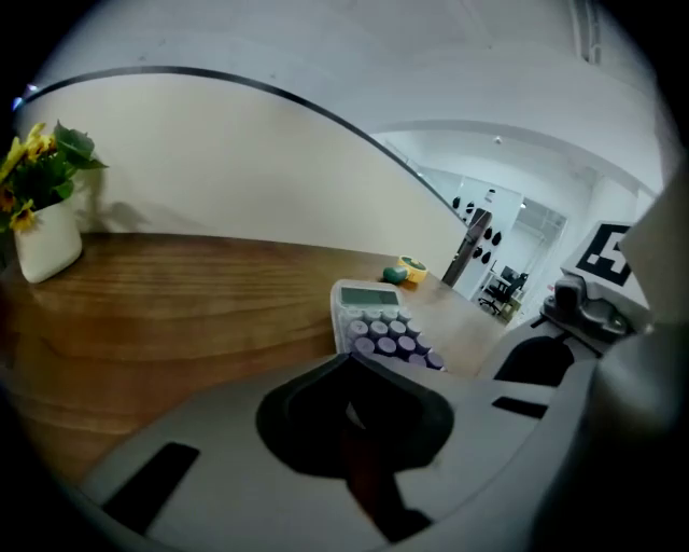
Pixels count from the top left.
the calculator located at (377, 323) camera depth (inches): 5.9
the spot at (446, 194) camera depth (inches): 122.7
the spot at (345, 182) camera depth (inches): 12.7
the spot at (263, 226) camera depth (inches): 11.0
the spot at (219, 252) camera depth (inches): 8.1
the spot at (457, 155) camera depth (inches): 104.8
